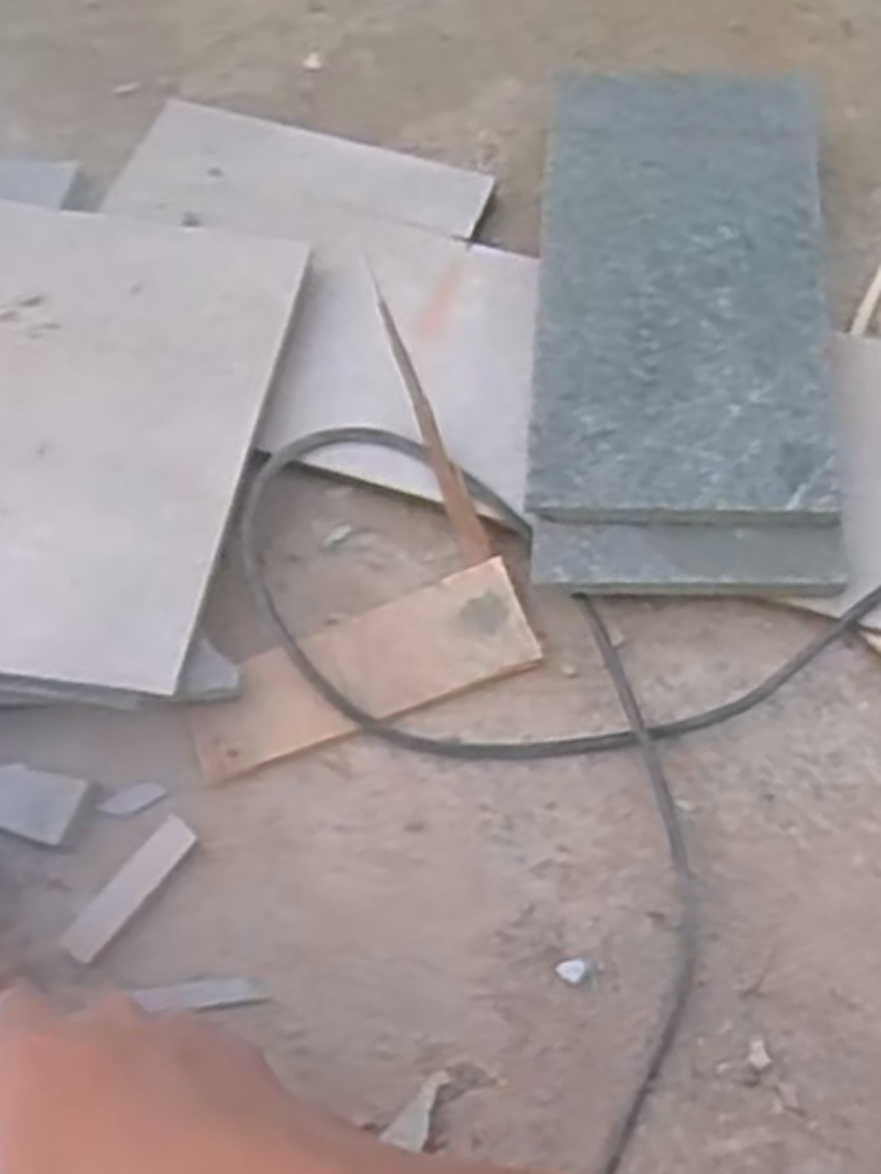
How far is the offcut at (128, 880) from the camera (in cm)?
57.2
